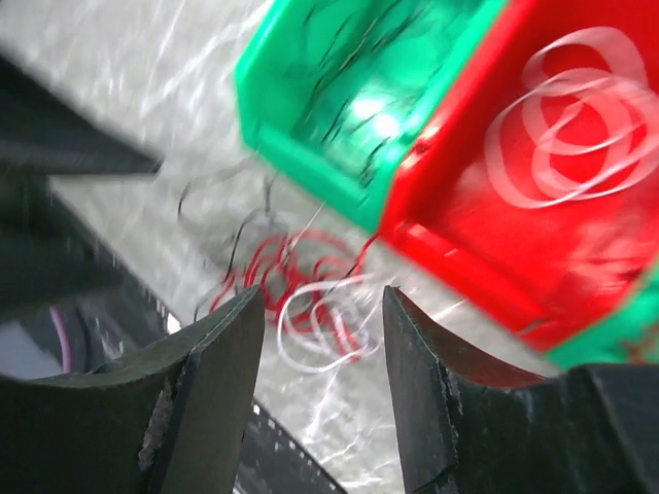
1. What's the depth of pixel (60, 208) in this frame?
15.5 inches
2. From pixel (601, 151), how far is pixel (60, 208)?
18.1 inches
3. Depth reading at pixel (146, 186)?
14.3 inches
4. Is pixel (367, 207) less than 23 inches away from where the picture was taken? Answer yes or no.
yes
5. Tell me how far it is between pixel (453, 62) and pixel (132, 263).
12.3 inches
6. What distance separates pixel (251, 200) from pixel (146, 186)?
4.3 inches
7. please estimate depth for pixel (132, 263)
14.3 inches
